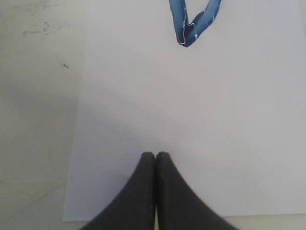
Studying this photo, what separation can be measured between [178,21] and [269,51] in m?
0.091

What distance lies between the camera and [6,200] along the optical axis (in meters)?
0.102

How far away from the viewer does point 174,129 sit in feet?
0.473

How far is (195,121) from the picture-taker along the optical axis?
0.153 metres

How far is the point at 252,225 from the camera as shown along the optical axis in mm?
149

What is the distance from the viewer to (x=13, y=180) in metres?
0.104

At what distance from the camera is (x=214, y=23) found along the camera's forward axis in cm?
19.0

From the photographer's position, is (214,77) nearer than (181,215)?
No

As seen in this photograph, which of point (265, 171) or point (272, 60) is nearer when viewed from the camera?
point (265, 171)

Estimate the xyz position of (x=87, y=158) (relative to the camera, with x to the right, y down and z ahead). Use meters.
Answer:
(-0.031, 0.020, 0.118)

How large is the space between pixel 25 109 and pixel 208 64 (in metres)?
0.117

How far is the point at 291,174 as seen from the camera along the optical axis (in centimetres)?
17.5

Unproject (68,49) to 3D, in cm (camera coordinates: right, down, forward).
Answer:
(-4.4, -3.4, 13.0)

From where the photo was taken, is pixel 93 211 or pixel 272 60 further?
pixel 272 60

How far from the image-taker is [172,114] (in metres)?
0.147

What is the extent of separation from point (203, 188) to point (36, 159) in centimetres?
8.7

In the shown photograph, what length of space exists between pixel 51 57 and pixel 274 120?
154 millimetres
